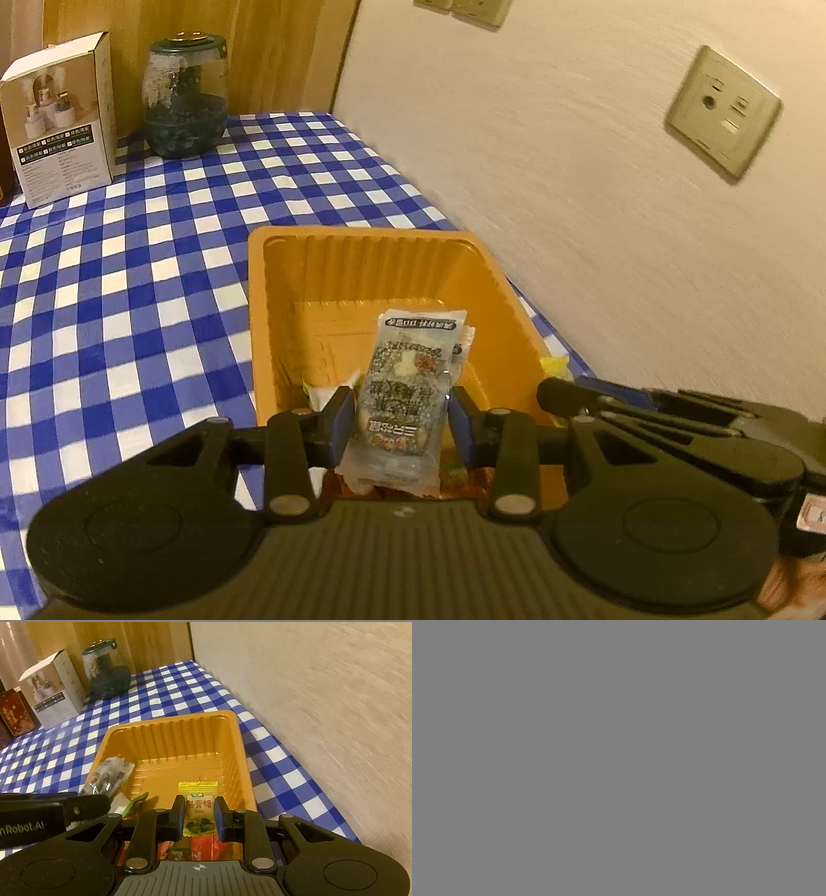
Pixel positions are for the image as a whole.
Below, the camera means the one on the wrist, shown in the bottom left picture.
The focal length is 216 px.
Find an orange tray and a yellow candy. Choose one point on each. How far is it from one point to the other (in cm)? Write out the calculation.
Orange tray: pixel (171, 735), depth ~ 34.6 cm
Yellow candy: pixel (199, 810), depth ~ 14.0 cm
Gap across the image ~ 7.7 cm
Depth gap = 34.6 - 14.0 = 20.6 cm
Straight-line distance = sqrt(gap across the image**2 + depth gap**2) = sqrt(7.7**2 + 20.6**2) = 22.0 cm
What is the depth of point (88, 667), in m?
0.496
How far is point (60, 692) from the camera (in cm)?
48.1
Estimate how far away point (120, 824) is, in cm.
8.3
